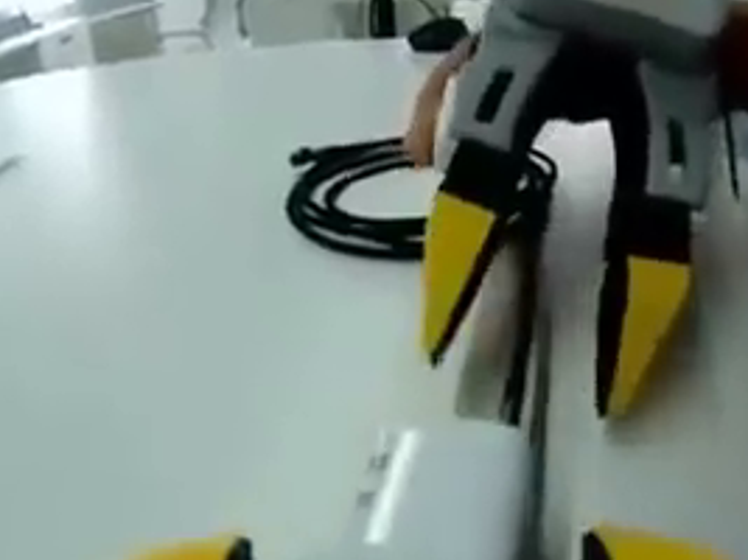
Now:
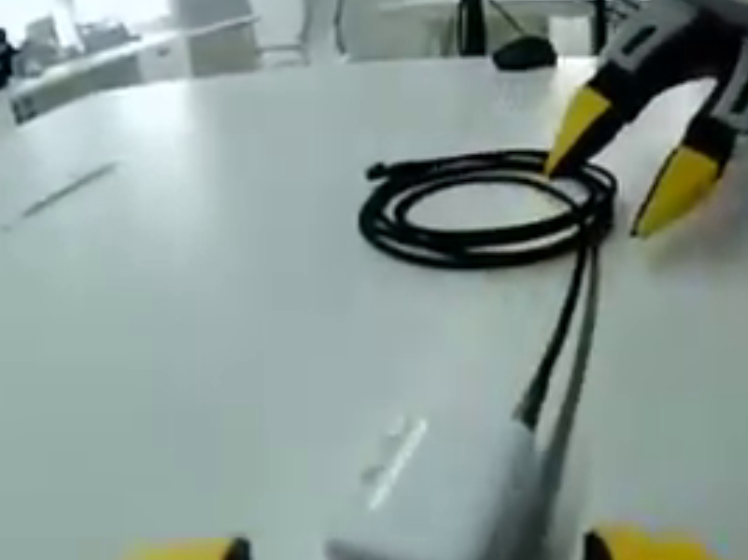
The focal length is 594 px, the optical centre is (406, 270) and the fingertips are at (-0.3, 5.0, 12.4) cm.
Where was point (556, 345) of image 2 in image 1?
[524, 343]
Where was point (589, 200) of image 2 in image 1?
[529, 186]
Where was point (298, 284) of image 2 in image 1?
[227, 280]
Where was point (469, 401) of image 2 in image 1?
[421, 396]
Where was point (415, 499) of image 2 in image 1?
[420, 528]
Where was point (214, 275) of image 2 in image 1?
[135, 274]
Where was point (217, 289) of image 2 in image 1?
[140, 290]
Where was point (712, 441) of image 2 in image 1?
[692, 433]
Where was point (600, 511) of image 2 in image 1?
[591, 509]
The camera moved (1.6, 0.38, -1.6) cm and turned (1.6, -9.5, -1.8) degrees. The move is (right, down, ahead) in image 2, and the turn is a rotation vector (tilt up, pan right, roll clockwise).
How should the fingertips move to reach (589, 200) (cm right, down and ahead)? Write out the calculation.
In image 1: (529, 186)
Lens distortion: too large to triangulate
Estimated depth ~ 31.1 cm
Right of the camera ~ 10.0 cm
Down from the camera ~ -3.8 cm
Offset = (right, down, depth) - fingertips = (10.0, -3.8, 31.1) - (-0.3, 5.0, 12.4) = (10.3, -8.8, 18.7) cm
Between the fingers? no
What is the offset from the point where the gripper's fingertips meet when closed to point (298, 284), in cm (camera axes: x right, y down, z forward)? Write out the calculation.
In image 1: (227, 280)
Lens distortion: too large to triangulate
Estimated depth ~ 28.4 cm
Right of the camera = (x - centre x) * depth / focal length = (298 - 406) * 28.4 / 594 = -5.2 cm
Down from the camera = (y - centre y) * depth / focal length = (284 - 270) * 28.4 / 594 = 0.7 cm
Offset = (right, down, depth) - fingertips = (-5.2, 0.7, 28.4) - (-0.3, 5.0, 12.4) = (-4.9, -4.3, 16.0) cm
Between the fingers? no
